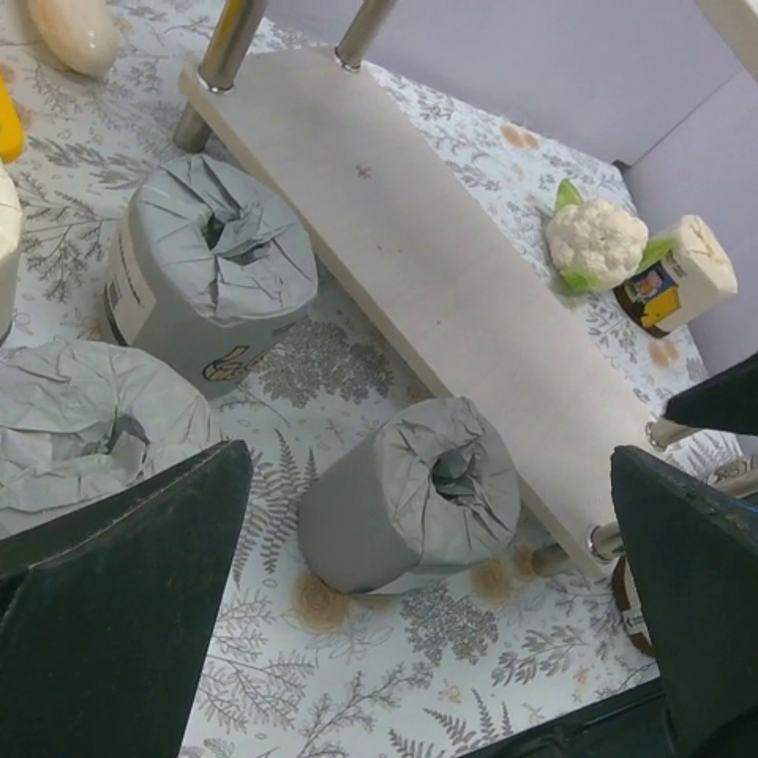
Prompt: Tell me: right or left, which way does the metal leg at pixel (x=234, y=43) have to move to be centred across the width of the photo?
Response: right

Prompt: To reach the cauliflower at pixel (x=596, y=237), does the printed label at pixel (x=128, y=292) need to go left or right, judging by the image?
Response: right

Prompt: Depth relative to the camera, the metal leg at pixel (x=234, y=43) vs the cauliflower at pixel (x=596, y=237): closer or farther?
Response: closer

Prompt: Moving the cauliflower at pixel (x=596, y=237) so it sits at the printed label at pixel (x=128, y=292): farther from the camera, or closer to the camera?
Response: closer

Prompt: Is the cauliflower at pixel (x=596, y=237) under 0.3 meters across? Return a boolean.
Response: true

Prompt: quick one: in the image, would the cauliflower at pixel (x=596, y=237) go down or up to get to the metal leg at pixel (x=234, y=43)?
Response: up

Prompt: In the wrist camera image, which vertical direction is the metal leg at pixel (x=234, y=43) from the printed label at pixel (x=128, y=292)? Reply with down or up.
Response: up

